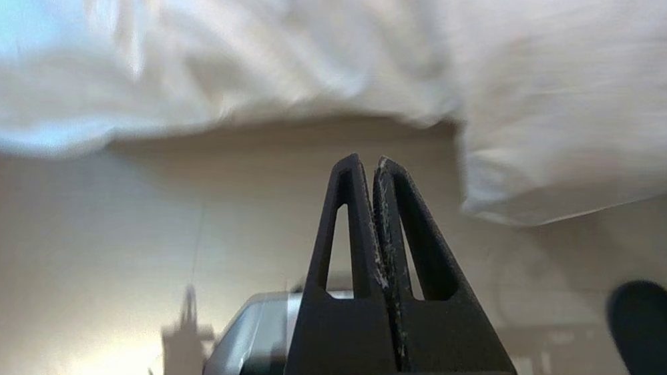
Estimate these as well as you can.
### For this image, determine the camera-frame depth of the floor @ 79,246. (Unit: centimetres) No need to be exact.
127 cm.

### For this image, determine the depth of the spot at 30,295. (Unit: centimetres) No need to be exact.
129 cm.

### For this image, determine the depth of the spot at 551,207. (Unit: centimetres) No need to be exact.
55 cm.

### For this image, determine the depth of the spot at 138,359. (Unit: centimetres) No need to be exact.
112 cm.

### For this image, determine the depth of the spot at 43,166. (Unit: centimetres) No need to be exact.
143 cm.

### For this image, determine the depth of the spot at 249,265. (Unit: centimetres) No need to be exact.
105 cm.

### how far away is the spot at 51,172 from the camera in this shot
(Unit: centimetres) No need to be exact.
140 cm.

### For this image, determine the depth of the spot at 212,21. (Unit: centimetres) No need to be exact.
49 cm.

